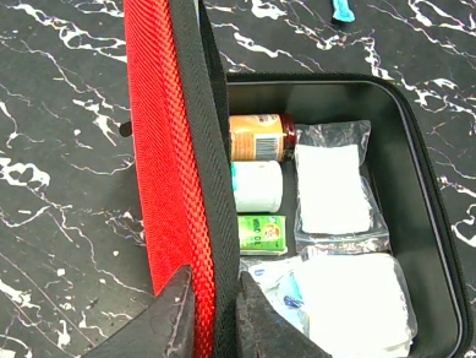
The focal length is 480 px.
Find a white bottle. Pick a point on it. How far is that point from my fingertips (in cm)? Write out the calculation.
Where the fingertips would meet: at (216, 281), depth ≈ 14.9 cm
White bottle: at (257, 180), depth ≈ 40.9 cm
Forward = object depth − fingertip depth = 40.9 − 14.9 = 26.0 cm
Right of the fingertips ≈ 3.2 cm
Down from the fingertips ≈ -5.2 cm
Total distance = √(forward² + right² + down²) = √(26.0² + 3.2² + (-5.2)²) = 26.7 cm
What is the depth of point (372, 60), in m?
0.537
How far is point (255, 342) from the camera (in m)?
0.088
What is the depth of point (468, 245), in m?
0.474
